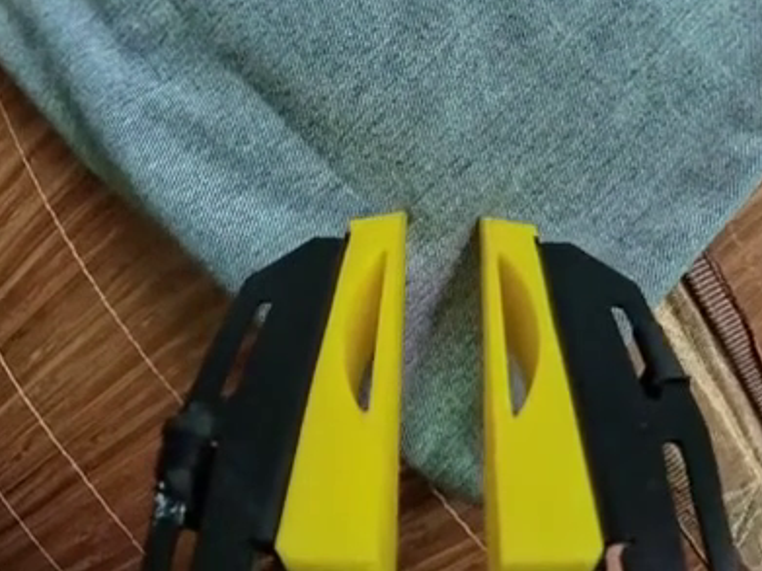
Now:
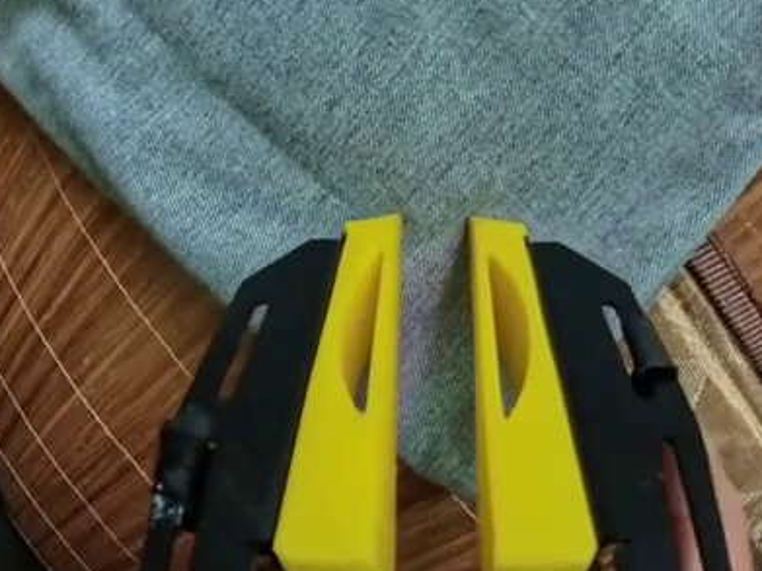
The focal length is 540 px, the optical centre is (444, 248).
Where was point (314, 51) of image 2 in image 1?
[344, 35]
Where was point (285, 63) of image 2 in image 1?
[312, 43]
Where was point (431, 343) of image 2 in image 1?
[440, 340]
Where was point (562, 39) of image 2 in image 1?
[584, 52]
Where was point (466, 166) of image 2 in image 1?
[485, 164]
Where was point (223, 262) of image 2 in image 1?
[226, 240]
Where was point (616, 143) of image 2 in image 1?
[628, 152]
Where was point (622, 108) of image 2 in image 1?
[634, 120]
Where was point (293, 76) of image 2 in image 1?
[319, 58]
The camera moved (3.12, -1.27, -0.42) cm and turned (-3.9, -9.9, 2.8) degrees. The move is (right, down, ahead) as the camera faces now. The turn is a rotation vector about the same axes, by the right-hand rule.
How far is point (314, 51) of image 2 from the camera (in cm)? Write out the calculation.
Same point in image 1: (344, 35)
Lens distortion: too large to triangulate
Estimated depth: about 14.6 cm
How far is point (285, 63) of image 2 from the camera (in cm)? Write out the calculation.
Same point in image 1: (312, 43)
Lens distortion: too large to triangulate
Estimated depth: about 14.7 cm
